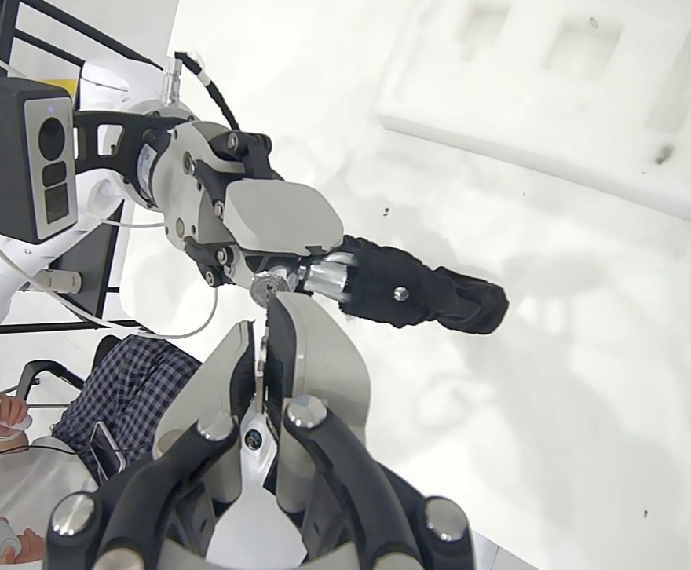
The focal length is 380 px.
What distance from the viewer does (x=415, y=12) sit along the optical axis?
425 mm

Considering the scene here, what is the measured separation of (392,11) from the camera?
0.466 m

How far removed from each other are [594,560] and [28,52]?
306.9cm

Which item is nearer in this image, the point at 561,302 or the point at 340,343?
the point at 340,343

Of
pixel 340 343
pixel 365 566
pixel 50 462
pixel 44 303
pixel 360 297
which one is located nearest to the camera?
pixel 365 566

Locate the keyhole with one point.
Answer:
[264, 288]

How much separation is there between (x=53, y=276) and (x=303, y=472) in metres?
1.318

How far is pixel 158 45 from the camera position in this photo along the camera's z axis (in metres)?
1.511

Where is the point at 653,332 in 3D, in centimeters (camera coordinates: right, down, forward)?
(26.7, 4.2, 35.9)

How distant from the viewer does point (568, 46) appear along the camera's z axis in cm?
37.2

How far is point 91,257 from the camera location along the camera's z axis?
106.1 centimetres

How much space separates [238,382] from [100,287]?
117.8 centimetres

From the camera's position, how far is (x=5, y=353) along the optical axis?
2.209 metres

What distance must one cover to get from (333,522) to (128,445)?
2.755ft

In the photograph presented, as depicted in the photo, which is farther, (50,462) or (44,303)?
(44,303)

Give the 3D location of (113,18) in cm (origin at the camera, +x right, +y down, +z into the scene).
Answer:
(-108.2, -127.1, 166.1)

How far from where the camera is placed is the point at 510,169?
41.4 cm

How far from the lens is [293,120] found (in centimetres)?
52.2
